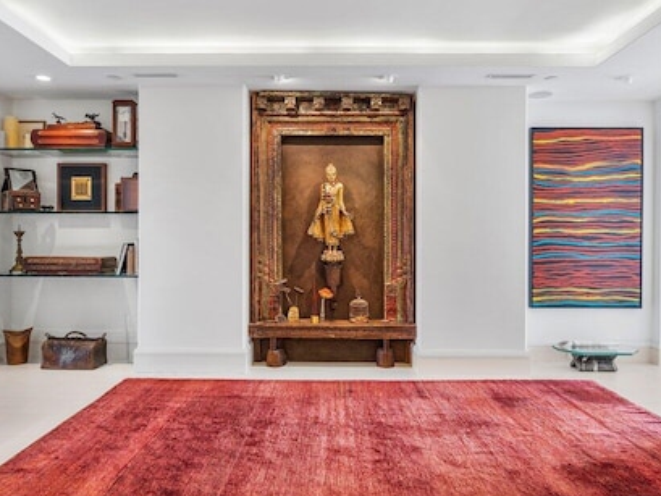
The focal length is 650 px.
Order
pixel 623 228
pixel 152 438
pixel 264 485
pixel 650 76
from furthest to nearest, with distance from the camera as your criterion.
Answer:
pixel 623 228, pixel 650 76, pixel 152 438, pixel 264 485

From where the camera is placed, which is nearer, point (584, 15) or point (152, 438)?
point (152, 438)

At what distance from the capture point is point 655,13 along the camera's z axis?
4.03 metres

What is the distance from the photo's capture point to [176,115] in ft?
18.2

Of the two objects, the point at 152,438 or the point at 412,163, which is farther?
the point at 412,163

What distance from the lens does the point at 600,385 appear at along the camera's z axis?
16.9 feet

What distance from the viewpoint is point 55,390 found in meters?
4.97

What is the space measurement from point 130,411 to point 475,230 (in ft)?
10.3

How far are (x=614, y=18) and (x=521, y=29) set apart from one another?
2.06ft

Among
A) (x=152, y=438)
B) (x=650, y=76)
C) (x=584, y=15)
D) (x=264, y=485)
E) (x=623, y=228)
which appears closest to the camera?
(x=264, y=485)

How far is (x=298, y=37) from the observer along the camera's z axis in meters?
4.88

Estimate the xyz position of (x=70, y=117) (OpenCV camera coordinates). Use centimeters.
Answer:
(-246, -124, 615)

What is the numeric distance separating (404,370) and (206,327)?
1.76 metres

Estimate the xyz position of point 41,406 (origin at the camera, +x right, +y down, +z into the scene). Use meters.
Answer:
(-1.99, 1.09, 4.49)

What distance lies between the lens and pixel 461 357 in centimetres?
562

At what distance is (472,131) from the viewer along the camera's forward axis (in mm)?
5621

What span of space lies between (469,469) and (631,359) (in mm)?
3640

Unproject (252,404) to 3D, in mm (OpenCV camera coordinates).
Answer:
(-533, 1077, 4482)

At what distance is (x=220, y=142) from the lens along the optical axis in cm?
557

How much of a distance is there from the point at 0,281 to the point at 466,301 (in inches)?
168

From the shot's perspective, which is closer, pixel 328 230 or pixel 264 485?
pixel 264 485

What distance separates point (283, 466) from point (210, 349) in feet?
7.92

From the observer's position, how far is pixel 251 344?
584 cm
